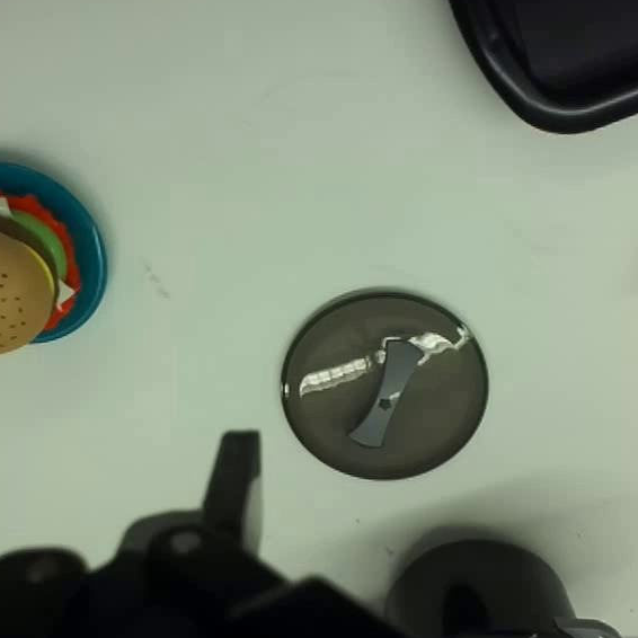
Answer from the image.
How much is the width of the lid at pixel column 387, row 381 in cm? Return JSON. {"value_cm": 11.2}
